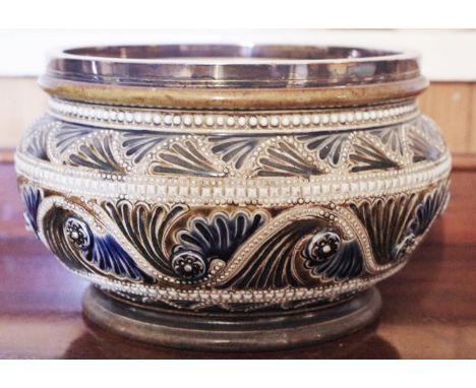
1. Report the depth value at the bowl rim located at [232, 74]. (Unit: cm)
66.4 cm
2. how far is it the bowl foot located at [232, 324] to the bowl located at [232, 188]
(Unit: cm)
9.4 cm
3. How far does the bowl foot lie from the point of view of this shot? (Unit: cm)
71.3 cm
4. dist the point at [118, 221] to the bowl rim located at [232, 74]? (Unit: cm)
9.6 cm
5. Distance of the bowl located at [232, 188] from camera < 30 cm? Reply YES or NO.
NO
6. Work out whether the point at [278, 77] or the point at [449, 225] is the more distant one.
The point at [449, 225]
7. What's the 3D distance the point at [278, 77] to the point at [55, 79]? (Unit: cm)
12.6 cm
